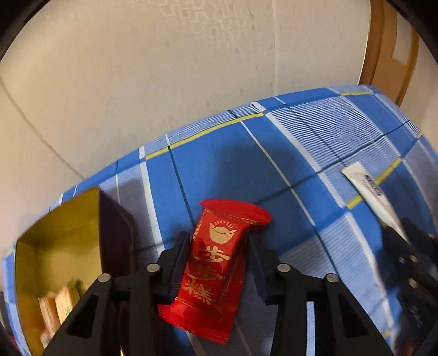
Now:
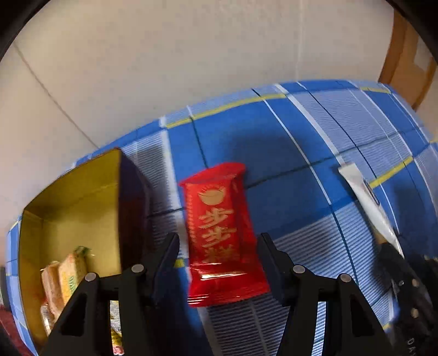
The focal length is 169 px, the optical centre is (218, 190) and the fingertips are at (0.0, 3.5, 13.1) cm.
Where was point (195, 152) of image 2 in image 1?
[174, 184]
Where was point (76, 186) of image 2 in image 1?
[63, 221]
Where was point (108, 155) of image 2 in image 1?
[88, 194]
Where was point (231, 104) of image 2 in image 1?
[208, 129]
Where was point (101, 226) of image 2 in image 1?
[89, 260]
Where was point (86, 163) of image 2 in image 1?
[69, 201]
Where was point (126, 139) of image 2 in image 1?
[107, 173]
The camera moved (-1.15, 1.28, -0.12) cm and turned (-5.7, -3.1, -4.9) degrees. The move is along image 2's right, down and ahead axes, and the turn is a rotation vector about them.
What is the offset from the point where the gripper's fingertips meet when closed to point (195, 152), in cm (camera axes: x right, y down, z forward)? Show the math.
In image 1: (174, 184)
Lens distortion: small
Without the rotation = (174, 184) rotated by (5.7, 3.1, 4.9) degrees = (185, 164)
Disparity in y = 164 - 152 = 12 px
Pixels from centre = 164 - 190 = -26 px
Depth = (focal length * move down - pixels from centre * move ahead) / disparity = (169 * 1.28 - (-26) * (-0.12)) / 12 = (216.32 - 3.12) / 12 = 213.2 / 12 = 17.8 cm
Right of the camera = (x - centre x) * depth / focal length = (195 - 218) * 17.8 / 169 = -2.4 cm
Down from the camera = (y - centre y) * depth / focal length = (152 - 190) * 17.8 / 169 = -4.0 cm
From the fingertips = (right, down, depth) - fingertips = (-2.4, -4.0, 17.8) - (0.0, 3.5, 13.1) = (-2.4, -7.5, 4.7) cm
Is that point where the fingertips would close? no
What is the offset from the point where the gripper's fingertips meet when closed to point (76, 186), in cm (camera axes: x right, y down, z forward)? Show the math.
In image 1: (63, 221)
Lens distortion: too large to triangulate
Estimated depth ≈ 16.0 cm
Right of the camera ≈ -18.5 cm
Down from the camera ≈ -0.6 cm
From the fingertips = (right, down, depth) - fingertips = (-18.5, -0.6, 16.0) - (0.0, 3.5, 13.1) = (-18.5, -4.1, 2.9) cm
Is that point where the fingertips would close? no
